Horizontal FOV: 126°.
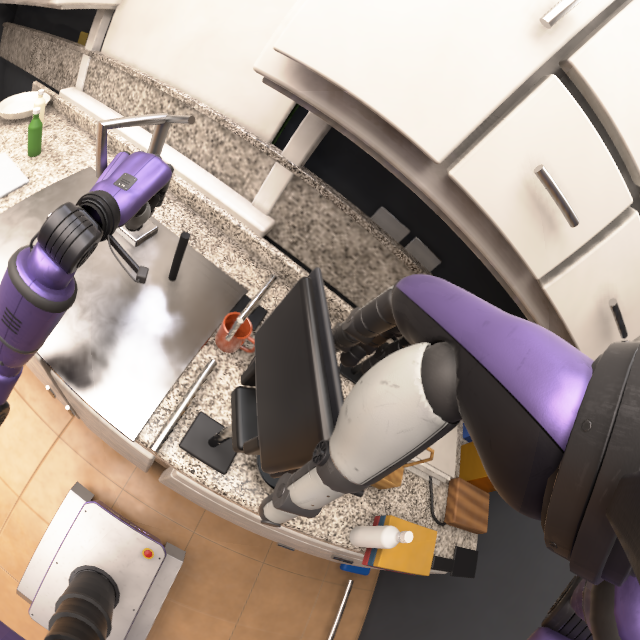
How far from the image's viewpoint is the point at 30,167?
55.4cm

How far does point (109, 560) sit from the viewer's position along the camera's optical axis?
24.00 inches

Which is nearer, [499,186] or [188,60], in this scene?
[499,186]

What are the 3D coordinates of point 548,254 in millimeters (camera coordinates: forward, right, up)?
(436, 443, 127)

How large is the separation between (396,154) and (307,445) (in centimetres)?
52.9

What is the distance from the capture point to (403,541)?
0.494m

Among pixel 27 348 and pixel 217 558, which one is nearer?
pixel 27 348

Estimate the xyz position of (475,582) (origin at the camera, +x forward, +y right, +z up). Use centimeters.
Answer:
(88.5, 77.6, -131.0)

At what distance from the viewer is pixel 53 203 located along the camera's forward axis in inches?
22.57

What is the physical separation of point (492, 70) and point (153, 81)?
114.9 cm

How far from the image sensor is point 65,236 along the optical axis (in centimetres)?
28.5

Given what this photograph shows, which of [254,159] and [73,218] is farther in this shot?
[254,159]

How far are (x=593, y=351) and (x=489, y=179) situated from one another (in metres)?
0.528

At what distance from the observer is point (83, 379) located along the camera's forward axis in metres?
0.464

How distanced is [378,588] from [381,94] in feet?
7.517

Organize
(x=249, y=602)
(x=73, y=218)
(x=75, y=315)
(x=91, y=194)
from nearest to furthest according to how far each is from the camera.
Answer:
(x=73, y=218)
(x=91, y=194)
(x=75, y=315)
(x=249, y=602)

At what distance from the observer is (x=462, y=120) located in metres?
0.356

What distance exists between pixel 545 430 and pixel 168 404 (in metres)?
0.655

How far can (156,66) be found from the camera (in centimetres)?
70.4

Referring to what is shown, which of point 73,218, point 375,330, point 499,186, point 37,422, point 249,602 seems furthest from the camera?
point 249,602

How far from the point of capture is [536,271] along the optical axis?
0.466 m

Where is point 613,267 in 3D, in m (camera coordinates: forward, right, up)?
(0.381, 0.611, 0.109)

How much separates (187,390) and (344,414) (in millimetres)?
552
